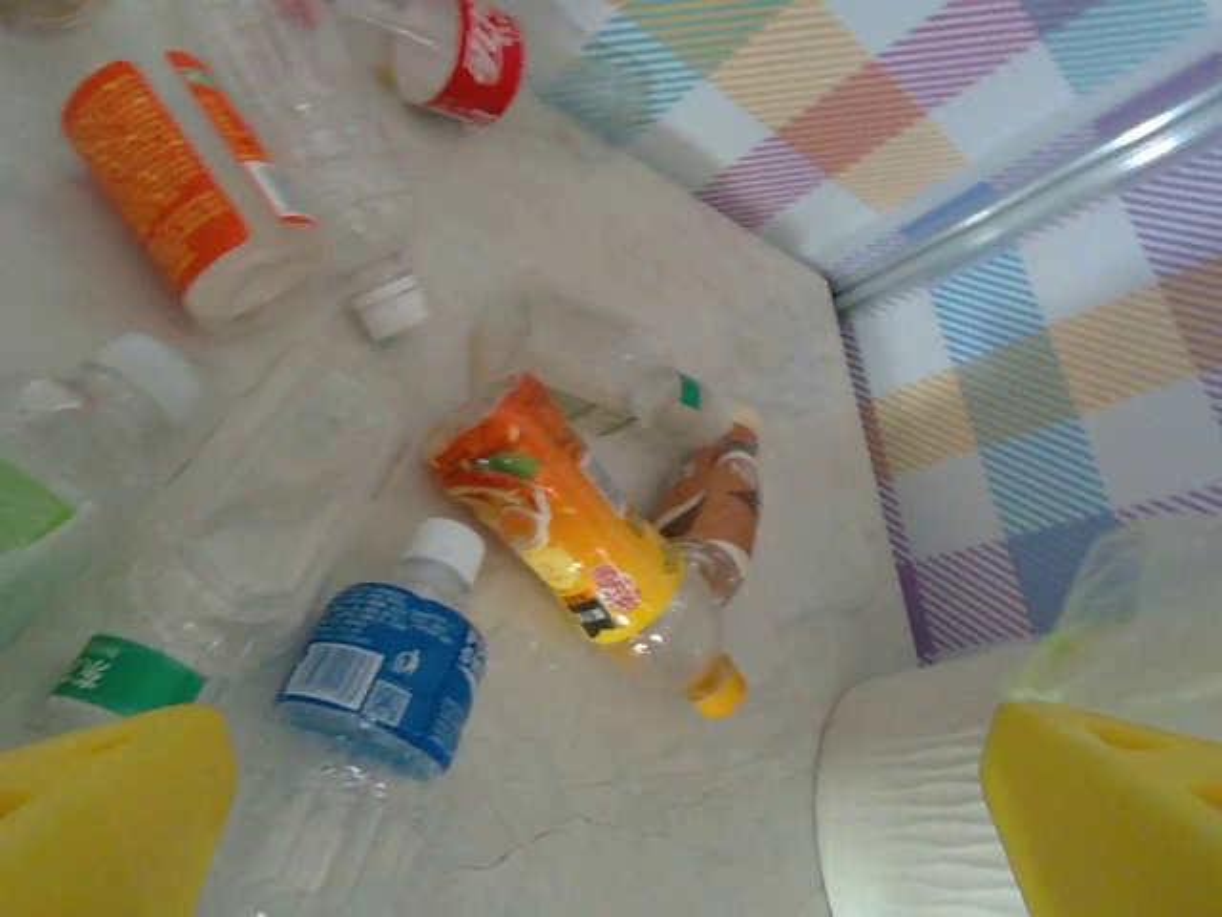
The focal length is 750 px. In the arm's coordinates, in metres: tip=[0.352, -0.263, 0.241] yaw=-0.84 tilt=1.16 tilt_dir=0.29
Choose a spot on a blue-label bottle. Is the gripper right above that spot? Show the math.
Blue-label bottle: at (373, 669)
Where the gripper would land: (100, 832)
Gap right in the picture ~ 0.050 m
Gap up in the picture ~ 0.048 m
Picture right, in the arm's axes = (cos(yaw), sin(yaw)) = (cos(-0.84), sin(-0.84)) = (0.667, -0.745)
Picture up, in the arm's axes = (-sin(yaw), cos(yaw)) = (0.745, 0.667)
Move = gap right * picture right + gap up * picture up = 0.050 * (0.667, -0.745) + 0.048 * (0.745, 0.667) = (0.069, -0.005) m
Goal = tip + move = (0.352, -0.263) + (0.069, -0.005) = (0.421, -0.268) m
Distance to move = sqrt(0.069**2 + (-0.005)**2) = 0.069 m
Lined up (within 0.02 m)? 0.069 >= 0.02, so no
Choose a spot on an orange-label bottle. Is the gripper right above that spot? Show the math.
Orange-label bottle: at (556, 518)
Where the gripper would land: (100, 832)
Gap right in the picture ~ 0.128 m
Gap up in the picture ~ 0.129 m
Picture right, in the arm's axes = (cos(yaw), sin(yaw)) = (cos(-0.84), sin(-0.84)) = (0.667, -0.745)
Picture up, in the arm's axes = (-sin(yaw), cos(yaw)) = (0.745, 0.667)
Move = gap right * picture right + gap up * picture up = 0.128 * (0.667, -0.745) + 0.129 * (0.745, 0.667) = (0.181, -0.009) m
Goal = tip + move = (0.352, -0.263) + (0.181, -0.009) = (0.533, -0.272) m
Distance to move = sqrt(0.181**2 + (-0.009)**2) = 0.181 m
Lined up (within 0.02 m)? 0.181 >= 0.02, so no
